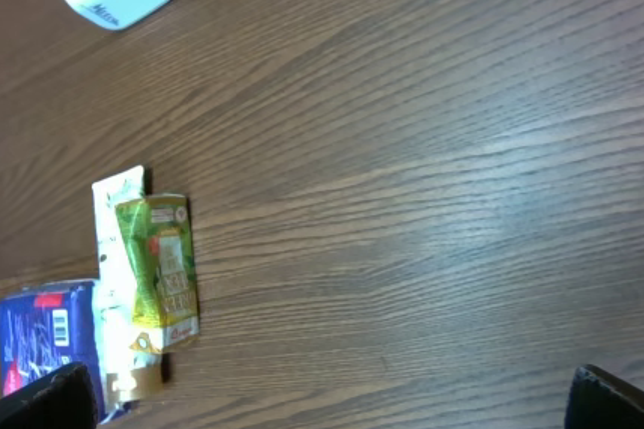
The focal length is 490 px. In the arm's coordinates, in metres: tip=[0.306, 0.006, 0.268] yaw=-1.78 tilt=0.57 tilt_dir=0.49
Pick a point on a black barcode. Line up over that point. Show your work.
Black barcode: at (59, 313)
Where the gripper would land: (478, 259)
Gap right in the picture ~ -0.366 m
Gap up in the picture ~ -0.061 m
Picture right, in the arm's axes = (cos(yaw), sin(yaw)) = (cos(-1.78), sin(-1.78)) = (-0.208, -0.978)
Picture up, in the arm's axes = (-sin(yaw), cos(yaw)) = (0.978, -0.208)
Move = gap right * picture right + gap up * picture up = -0.366 * (-0.208, -0.978) + (-0.061) * (0.978, -0.208) = (0.016, 0.371) m
Target = tip + move = (0.306, 0.006) + (0.016, 0.371) = (0.322, 0.377) m
Length of the move = sqrt(0.016**2 + 0.371**2) = 0.371 m
Lined up before the move (within 0.02 m)? 0.371 >= 0.02, so no
